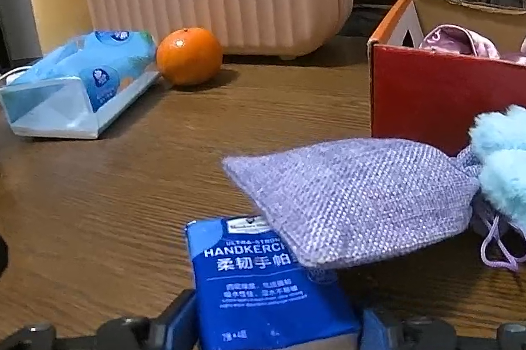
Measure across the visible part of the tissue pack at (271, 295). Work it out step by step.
True span ≈ 4.5 cm
Opposite edges: (197, 307), (339, 286)
Apparent span = √((339 − 197)² + (307 − 286)²) = 144 px
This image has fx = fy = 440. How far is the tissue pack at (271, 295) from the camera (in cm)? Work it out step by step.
Distance = focal length × true span ÷ apparent span = 440 × 4.5 ÷ 144 = 13.8 cm
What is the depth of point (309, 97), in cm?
36.6
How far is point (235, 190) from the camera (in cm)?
25.7
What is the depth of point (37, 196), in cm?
26.9
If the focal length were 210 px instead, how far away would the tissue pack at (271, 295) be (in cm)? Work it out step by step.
Distance = focal length × true span ÷ apparent span = 210 × 4.5 ÷ 144 = 6.6 cm
